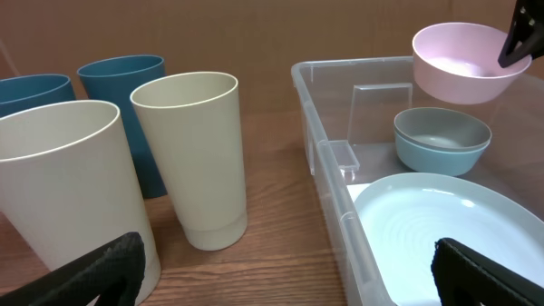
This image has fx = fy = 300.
What is the two-direction offset between the gripper axis and the bowl at (460, 74)? (Unit: centimetres) right 18.0, then up 0.1
If you want to line up with the plate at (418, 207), is it a left or a right move? right
How far ahead of the fingertips, along the approach axis, is the plate? (Unit: centimetres) 19.0
Which way should the end effector shift to line up with the container at (355, 92), left or right? right
Along the viewing direction, how far away is the bowl at (460, 74)? (Unit: centimetres) 31.1
How far forward, along the gripper's axis, is the container at (355, 92) from the tips of the jaws? (Unit: centimetres) 36.3
